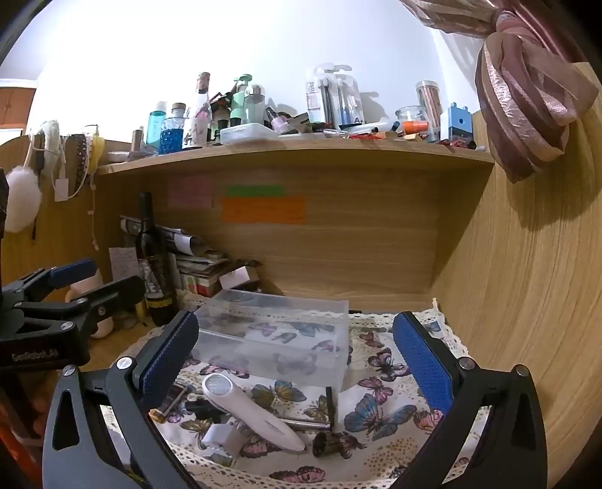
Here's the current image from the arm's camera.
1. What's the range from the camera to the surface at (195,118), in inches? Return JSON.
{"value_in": 13.0}
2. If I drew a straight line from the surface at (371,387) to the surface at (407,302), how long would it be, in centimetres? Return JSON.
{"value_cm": 30.0}
